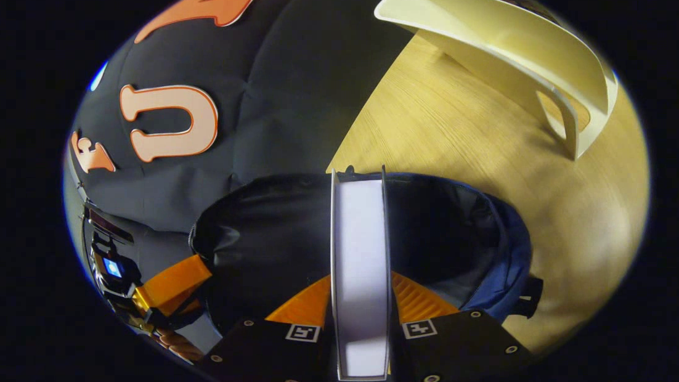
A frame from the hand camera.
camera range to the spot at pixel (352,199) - 11.4 cm.
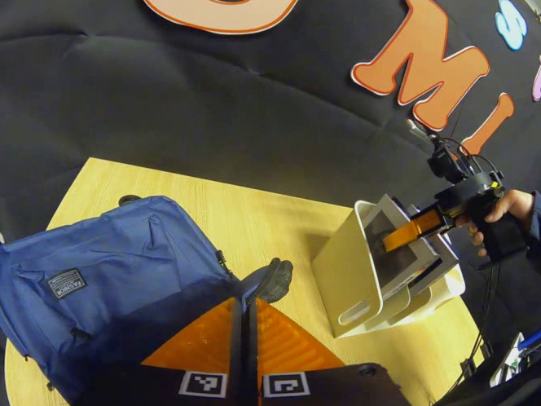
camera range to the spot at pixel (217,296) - 30.4 cm.
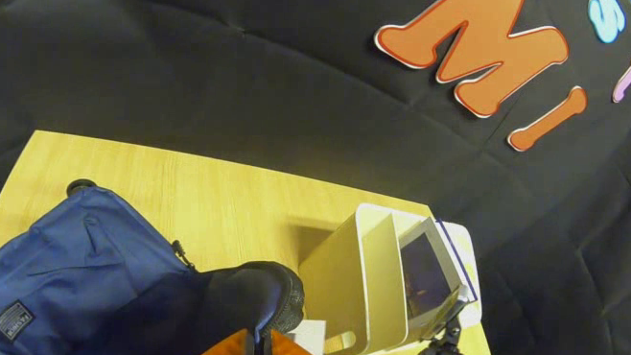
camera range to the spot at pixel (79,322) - 20.7 cm.
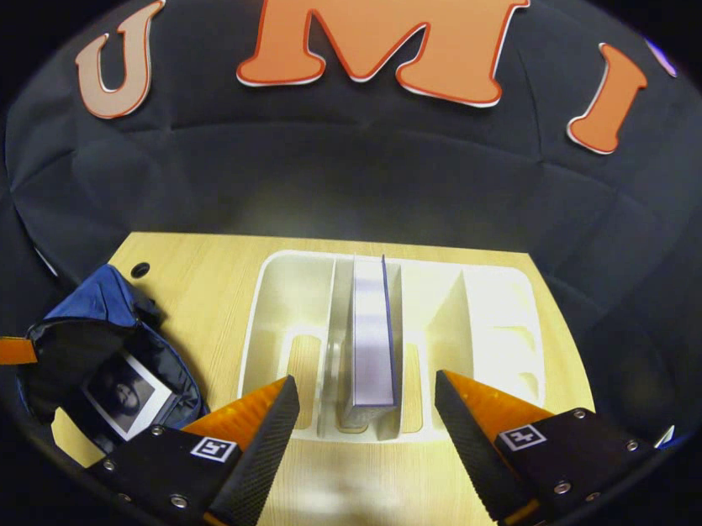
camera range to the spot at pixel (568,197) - 39.6 cm.
